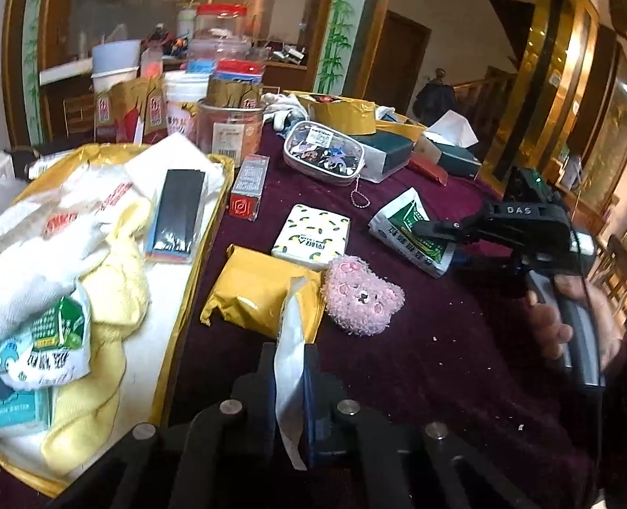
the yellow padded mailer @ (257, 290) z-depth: 165 millimetres
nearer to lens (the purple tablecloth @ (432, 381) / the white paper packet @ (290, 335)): the white paper packet
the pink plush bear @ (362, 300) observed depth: 174 millimetres
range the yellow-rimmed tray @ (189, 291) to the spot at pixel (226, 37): 411 millimetres
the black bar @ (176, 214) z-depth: 189 millimetres
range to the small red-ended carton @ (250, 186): 255 millimetres
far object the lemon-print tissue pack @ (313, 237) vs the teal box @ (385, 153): the teal box
